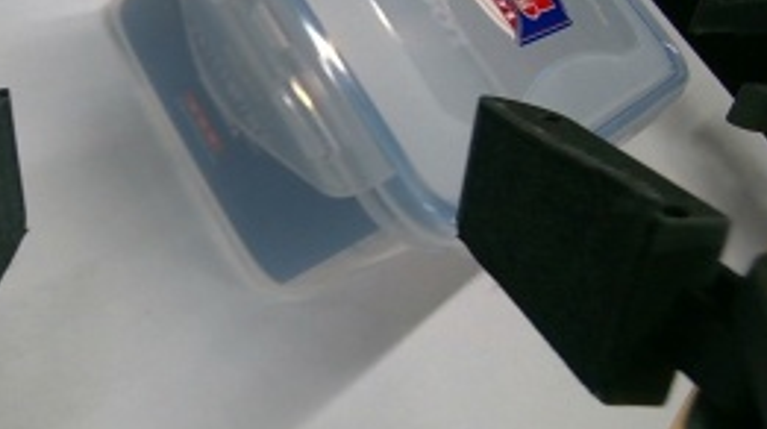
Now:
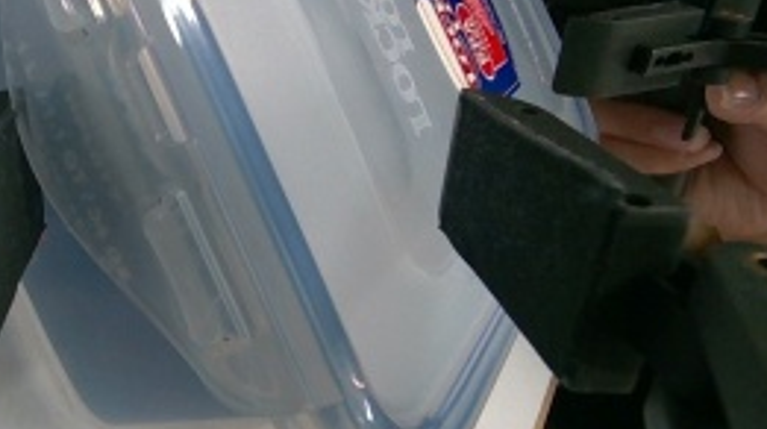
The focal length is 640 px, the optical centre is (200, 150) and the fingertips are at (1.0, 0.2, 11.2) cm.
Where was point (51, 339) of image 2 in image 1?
[226, 213]
